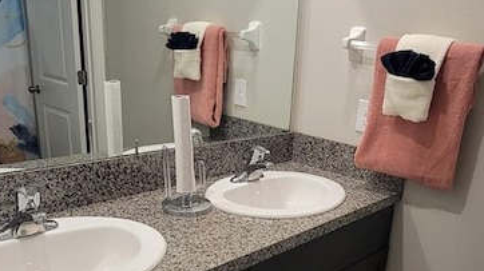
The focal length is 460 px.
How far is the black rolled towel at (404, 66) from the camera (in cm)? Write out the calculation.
Edge pixels: (380, 59), (435, 70)
Physical size ~ 17.1 cm
Size in pixels = sqrt((435 - 380)**2 + (70 - 59)**2) = 56 px
Depth = focal length * physical size / size in pixels = 460 * 17.1 / 56 = 140.5 cm
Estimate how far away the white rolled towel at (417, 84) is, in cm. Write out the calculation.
Edge pixels: (417, 34), (417, 123)
Physical size ~ 27.9 cm
Size in pixels = 123 - 34 = 89 px
Depth = focal length * physical size / size in pixels = 460 * 27.9 / 89 = 144.2 cm
